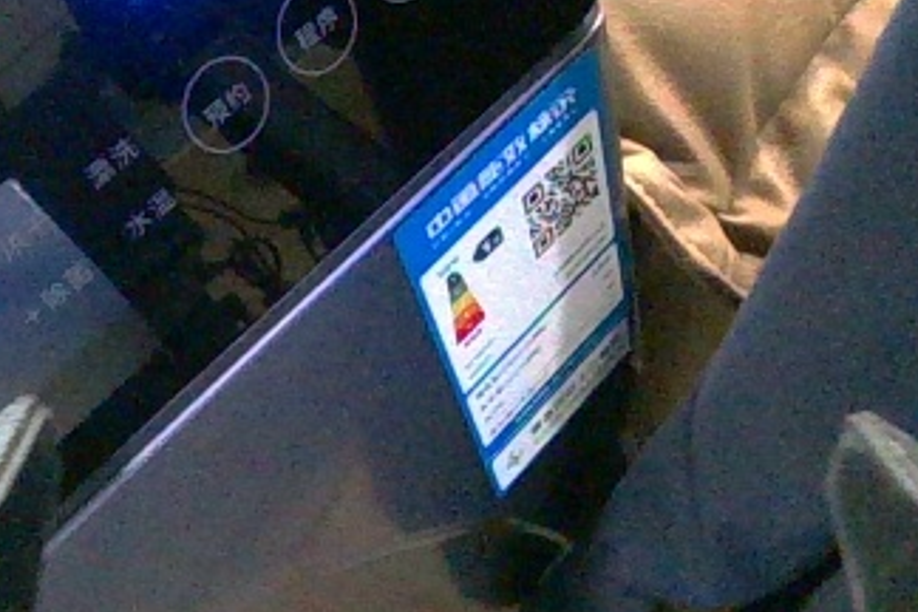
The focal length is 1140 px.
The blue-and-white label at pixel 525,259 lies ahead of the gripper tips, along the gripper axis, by 16.9 centimetres.
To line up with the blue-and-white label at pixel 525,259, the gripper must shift right.
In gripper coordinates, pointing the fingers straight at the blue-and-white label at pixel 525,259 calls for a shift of 4.1 centimetres right and 8.3 centimetres down.
